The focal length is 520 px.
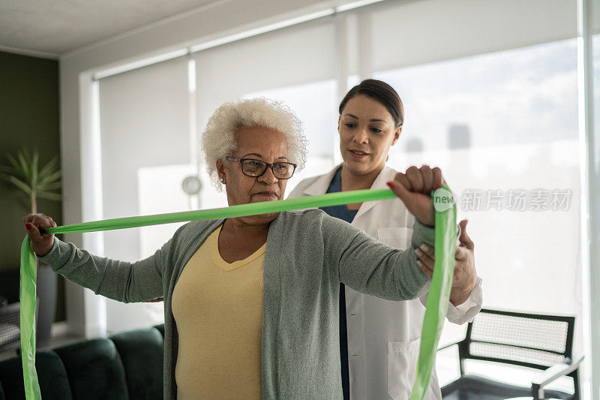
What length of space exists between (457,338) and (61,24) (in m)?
4.63

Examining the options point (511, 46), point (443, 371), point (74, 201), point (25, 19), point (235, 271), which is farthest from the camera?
point (74, 201)

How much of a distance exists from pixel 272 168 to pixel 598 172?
7.69ft

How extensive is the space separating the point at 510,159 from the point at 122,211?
4.20 m

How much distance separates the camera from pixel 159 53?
17.0 feet

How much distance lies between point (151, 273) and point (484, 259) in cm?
252

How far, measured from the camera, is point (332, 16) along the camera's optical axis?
3.97m

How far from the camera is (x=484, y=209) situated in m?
3.39

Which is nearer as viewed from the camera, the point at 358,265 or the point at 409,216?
the point at 358,265

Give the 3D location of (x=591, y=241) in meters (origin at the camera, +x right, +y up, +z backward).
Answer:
(1.65, -0.23, -2.93)

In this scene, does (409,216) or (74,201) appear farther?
(74,201)

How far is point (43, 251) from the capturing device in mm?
1516

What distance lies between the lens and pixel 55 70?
6.34m

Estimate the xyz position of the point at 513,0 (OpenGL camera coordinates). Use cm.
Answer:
(131, 122, -317)

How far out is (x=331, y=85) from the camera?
4062 mm

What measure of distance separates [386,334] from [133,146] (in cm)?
458

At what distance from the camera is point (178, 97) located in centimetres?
519

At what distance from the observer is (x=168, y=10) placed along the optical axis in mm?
4805

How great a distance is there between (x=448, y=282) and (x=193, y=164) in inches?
169

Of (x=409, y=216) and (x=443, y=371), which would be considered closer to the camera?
(x=409, y=216)

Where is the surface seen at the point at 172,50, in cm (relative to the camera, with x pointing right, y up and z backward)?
(-125, 146, -507)

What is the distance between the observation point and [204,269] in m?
1.33

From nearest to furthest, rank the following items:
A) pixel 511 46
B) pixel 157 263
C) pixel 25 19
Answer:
pixel 157 263 < pixel 511 46 < pixel 25 19
